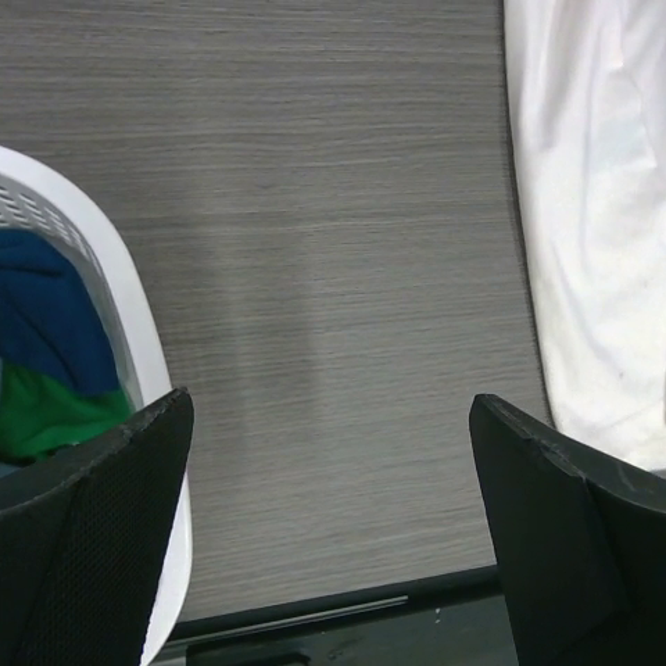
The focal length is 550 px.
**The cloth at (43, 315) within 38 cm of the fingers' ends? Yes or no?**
Yes

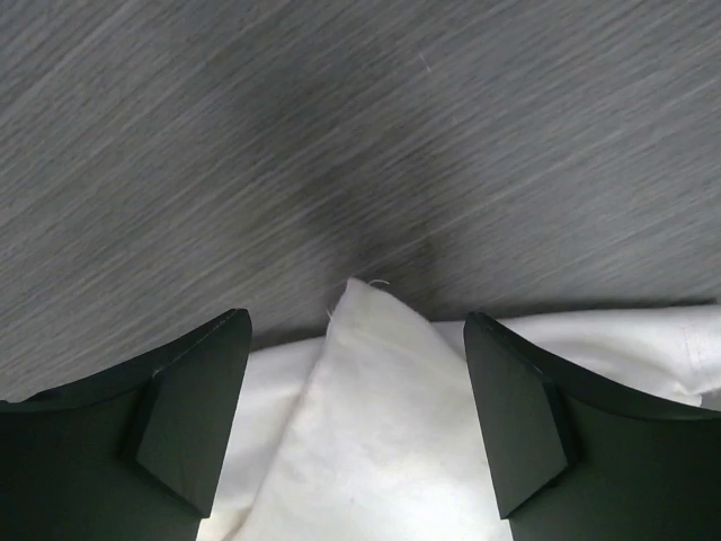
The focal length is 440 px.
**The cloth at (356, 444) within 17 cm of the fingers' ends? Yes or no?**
Yes

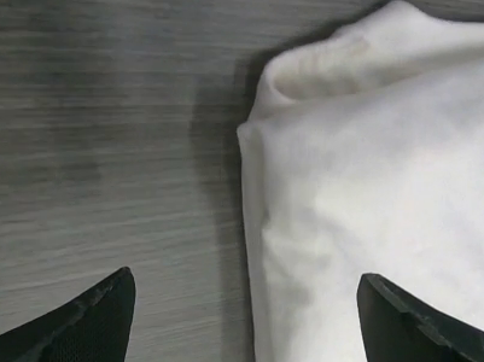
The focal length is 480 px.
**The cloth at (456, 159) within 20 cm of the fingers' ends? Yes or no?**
Yes

